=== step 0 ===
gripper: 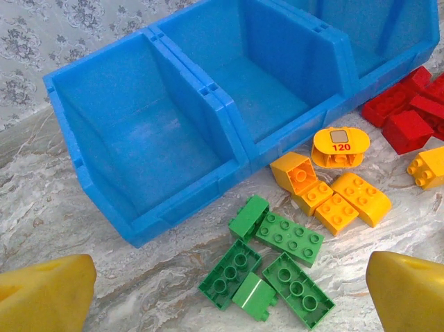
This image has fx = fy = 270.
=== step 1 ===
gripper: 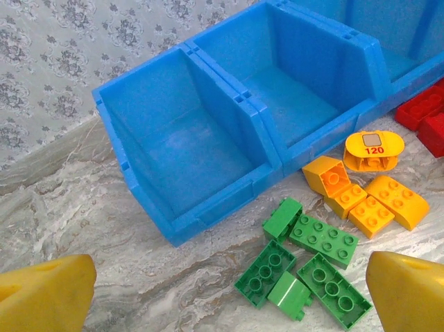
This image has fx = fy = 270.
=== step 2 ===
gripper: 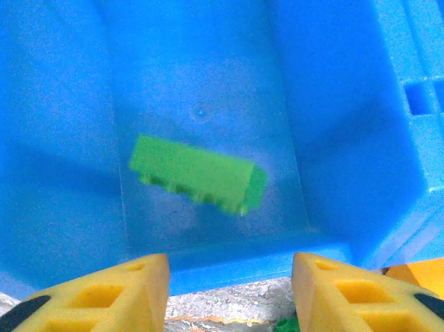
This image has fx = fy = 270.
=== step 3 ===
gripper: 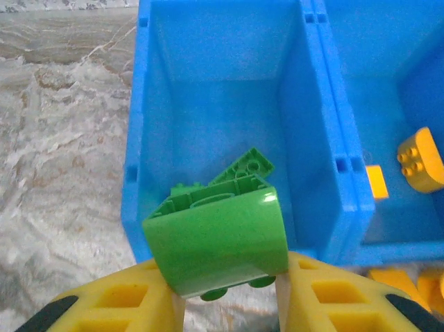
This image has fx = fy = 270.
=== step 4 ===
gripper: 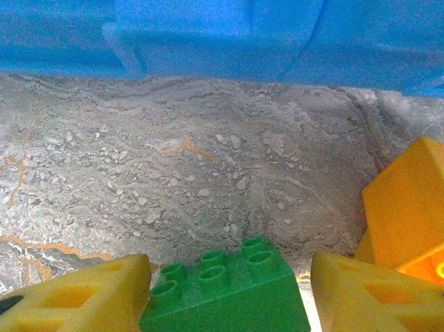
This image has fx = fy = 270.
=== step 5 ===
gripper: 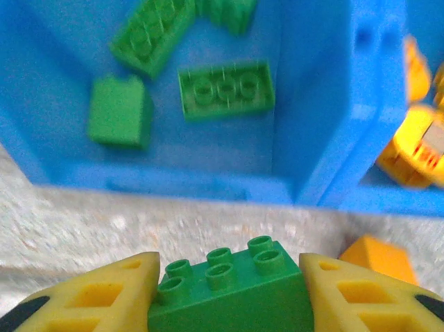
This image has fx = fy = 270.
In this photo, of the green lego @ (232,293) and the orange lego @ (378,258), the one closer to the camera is the green lego.
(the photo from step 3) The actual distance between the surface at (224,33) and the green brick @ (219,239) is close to 0.25 m.
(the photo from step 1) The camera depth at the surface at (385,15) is 0.42 m.
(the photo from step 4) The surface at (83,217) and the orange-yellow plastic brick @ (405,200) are 0.12 m apart.
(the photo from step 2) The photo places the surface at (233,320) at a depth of 0.18 m.
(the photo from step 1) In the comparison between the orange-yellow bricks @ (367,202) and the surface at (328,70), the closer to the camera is the orange-yellow bricks @ (367,202).
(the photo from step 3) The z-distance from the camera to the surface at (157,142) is 0.24 m.
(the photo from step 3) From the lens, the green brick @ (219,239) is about 0.07 m away.
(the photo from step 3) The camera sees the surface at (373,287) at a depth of 0.07 m.
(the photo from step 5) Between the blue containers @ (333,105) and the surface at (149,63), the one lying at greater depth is the surface at (149,63).
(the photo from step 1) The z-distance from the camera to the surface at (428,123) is 0.32 m.
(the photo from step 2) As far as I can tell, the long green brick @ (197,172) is 0.14 m from the camera.
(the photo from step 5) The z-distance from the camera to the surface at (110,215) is 0.20 m.
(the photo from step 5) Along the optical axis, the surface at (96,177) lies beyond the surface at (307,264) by 0.06 m.
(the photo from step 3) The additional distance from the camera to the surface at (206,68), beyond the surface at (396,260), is 0.09 m.
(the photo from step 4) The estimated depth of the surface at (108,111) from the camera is 0.11 m.
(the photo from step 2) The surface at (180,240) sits 0.18 m from the camera.
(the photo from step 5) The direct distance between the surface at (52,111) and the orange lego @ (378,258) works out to 0.21 m.
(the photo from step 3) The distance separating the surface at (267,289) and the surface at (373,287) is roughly 0.21 m.
